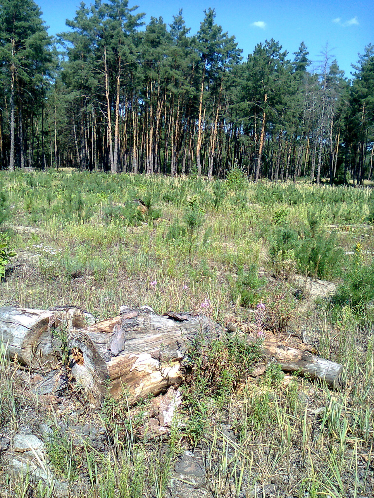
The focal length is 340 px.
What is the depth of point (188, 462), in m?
2.135
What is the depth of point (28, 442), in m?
2.201
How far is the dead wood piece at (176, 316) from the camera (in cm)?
304.3
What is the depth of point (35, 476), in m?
1.983
